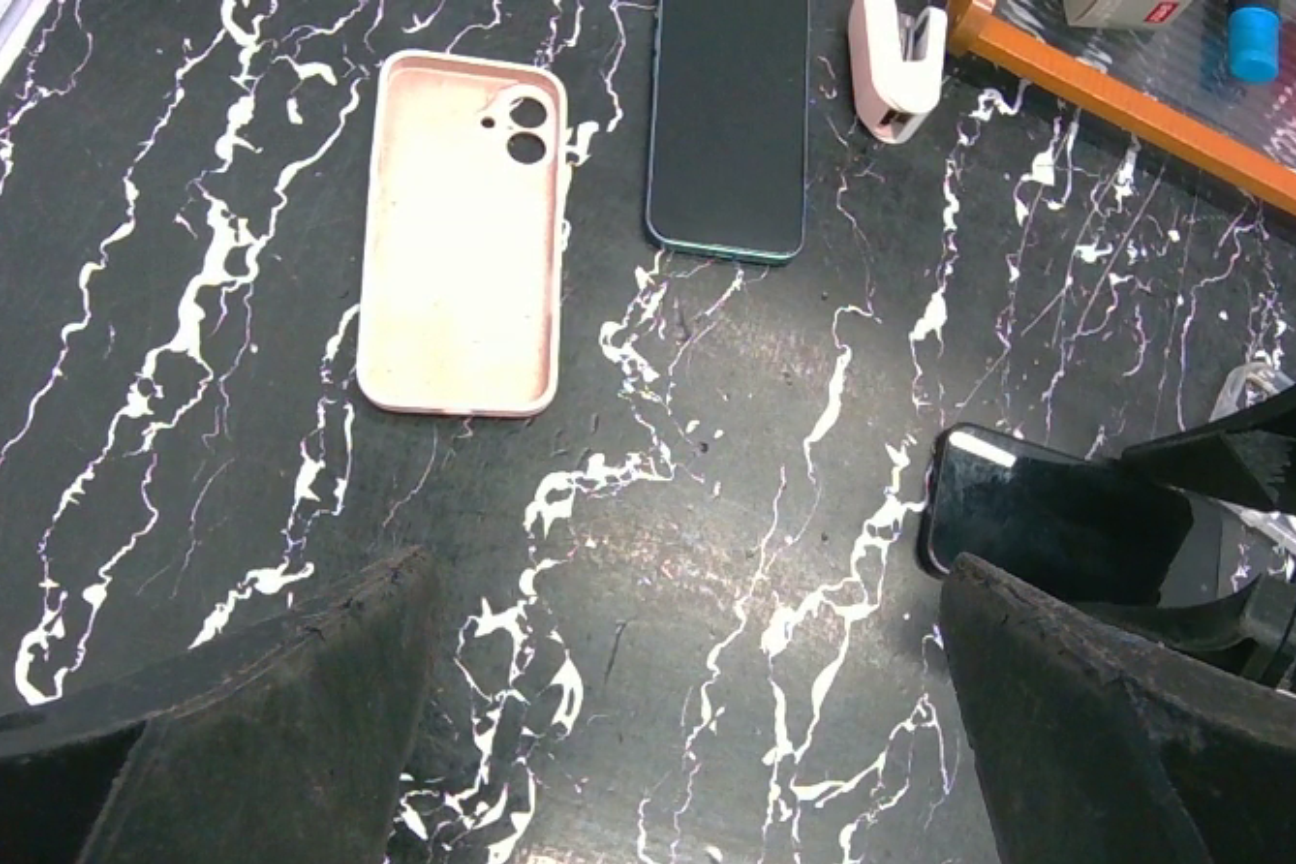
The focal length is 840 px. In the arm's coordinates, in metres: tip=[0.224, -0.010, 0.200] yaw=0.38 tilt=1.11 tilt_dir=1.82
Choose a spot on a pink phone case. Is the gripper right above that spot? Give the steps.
Pink phone case: pixel (462, 233)
Where the gripper would land: (576, 617)
Error right in the image ~ -0.053 m
Error up in the image ~ 0.154 m
Image right, in the arm's axes = (cos(yaw), sin(yaw)) = (cos(0.38), sin(0.38)) = (0.929, 0.371)
Image up, in the arm's axes = (-sin(yaw), cos(yaw)) = (-0.371, 0.929)
Move = error right * image right + error up * image up = -0.053 * (0.929, 0.371) + 0.154 * (-0.371, 0.929) = (-0.106, 0.123) m
Target = tip + move = (0.224, -0.010) + (-0.106, 0.123) = (0.118, 0.113) m
Distance to move = sqrt((-0.106)**2 + 0.123**2) = 0.162 m
Lined up (within 0.02 m)? 0.162 >= 0.02, so no
